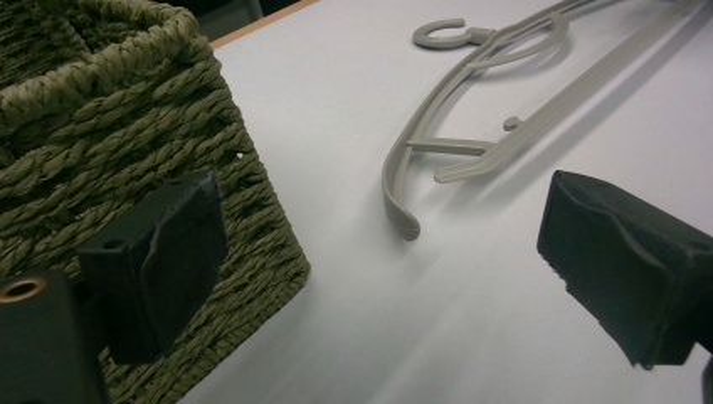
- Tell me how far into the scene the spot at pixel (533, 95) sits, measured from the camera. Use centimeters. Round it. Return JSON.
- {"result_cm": 26}
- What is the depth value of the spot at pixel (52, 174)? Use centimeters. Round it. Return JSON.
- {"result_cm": 9}
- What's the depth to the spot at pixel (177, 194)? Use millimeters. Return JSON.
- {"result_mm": 80}
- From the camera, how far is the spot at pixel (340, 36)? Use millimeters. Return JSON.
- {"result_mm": 403}
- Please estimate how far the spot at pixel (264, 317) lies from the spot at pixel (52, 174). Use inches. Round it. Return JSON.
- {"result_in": 4}
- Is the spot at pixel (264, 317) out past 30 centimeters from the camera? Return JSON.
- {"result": false}
